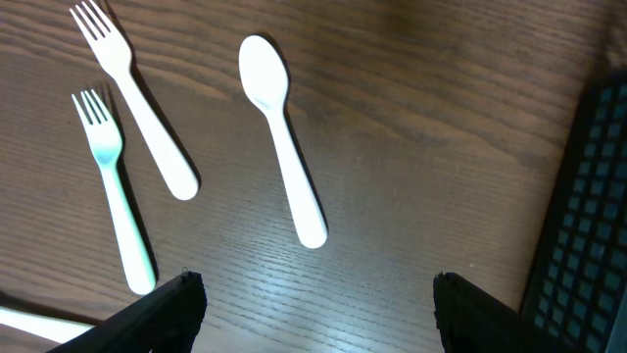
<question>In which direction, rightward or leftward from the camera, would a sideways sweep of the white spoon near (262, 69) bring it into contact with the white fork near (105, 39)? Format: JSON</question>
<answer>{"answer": "leftward"}</answer>
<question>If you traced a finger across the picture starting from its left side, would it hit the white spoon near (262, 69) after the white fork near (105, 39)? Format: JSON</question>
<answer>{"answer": "yes"}</answer>
